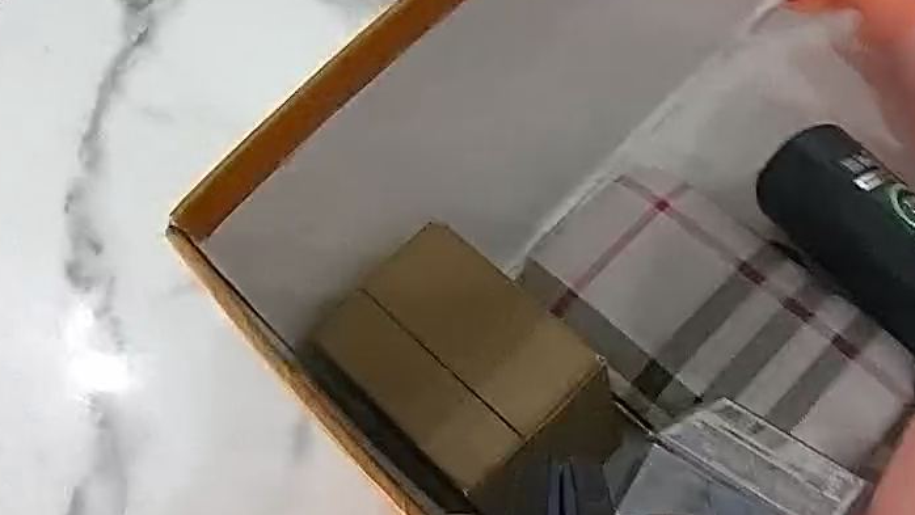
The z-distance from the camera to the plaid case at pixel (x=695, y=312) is 261 millimetres.
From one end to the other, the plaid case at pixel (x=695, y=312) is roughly 110 millimetres.
